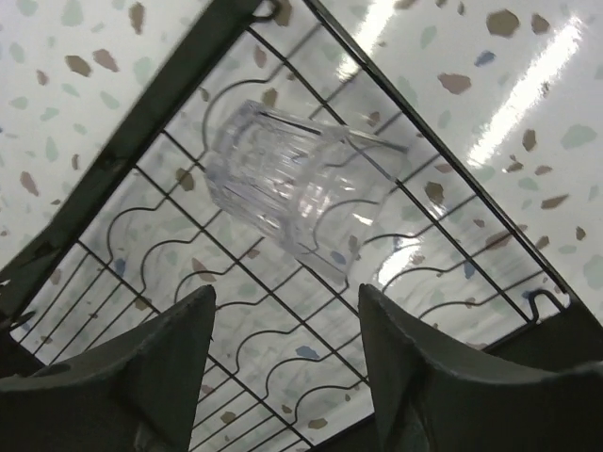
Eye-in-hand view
you're the gripper. is the tray at (x=311, y=363) less than 10in from your fingertips? Write 1 for yes and 0 for no. -> 1
